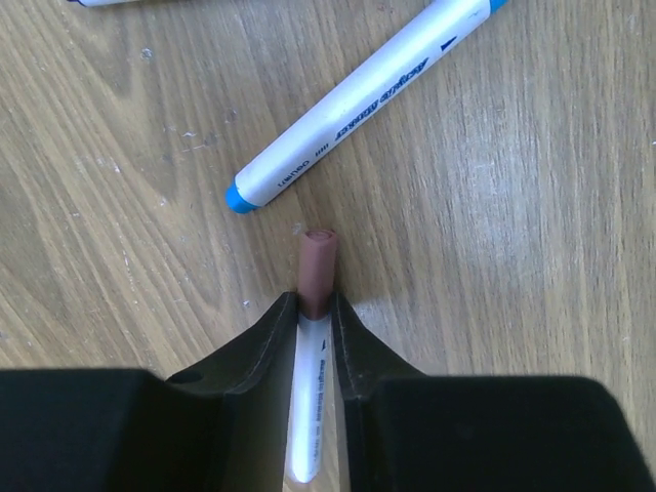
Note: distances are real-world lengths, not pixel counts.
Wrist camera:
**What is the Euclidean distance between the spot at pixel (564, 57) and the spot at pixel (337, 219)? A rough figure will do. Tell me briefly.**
Best guess: 0.08 meters.

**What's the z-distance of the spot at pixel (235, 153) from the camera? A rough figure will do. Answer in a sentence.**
Its depth is about 0.13 meters.

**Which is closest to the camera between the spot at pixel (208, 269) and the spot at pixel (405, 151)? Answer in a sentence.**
It looks like the spot at pixel (405, 151) is nearer.

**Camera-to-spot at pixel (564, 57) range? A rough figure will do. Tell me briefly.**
0.11 meters, roughly.

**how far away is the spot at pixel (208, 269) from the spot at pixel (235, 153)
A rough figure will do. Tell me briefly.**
Around 0.05 meters.

